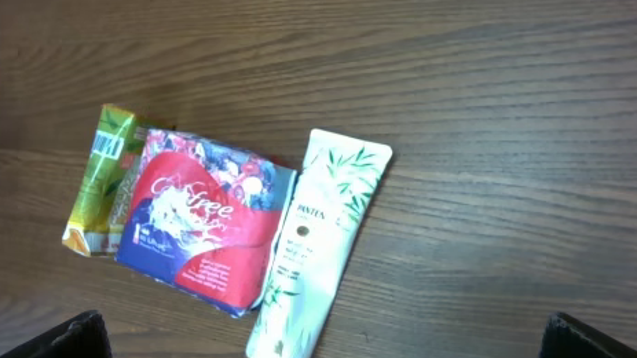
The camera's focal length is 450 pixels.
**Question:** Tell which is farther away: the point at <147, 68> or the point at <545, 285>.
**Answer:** The more distant is the point at <147, 68>.

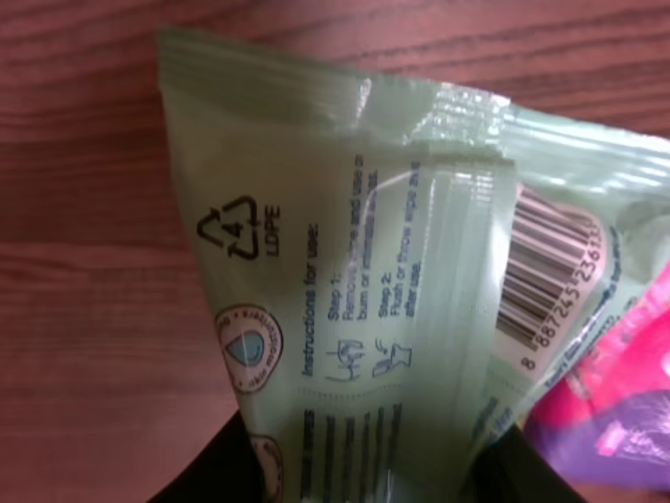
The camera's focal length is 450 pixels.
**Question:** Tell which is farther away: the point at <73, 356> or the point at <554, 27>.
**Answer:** The more distant is the point at <73, 356>.

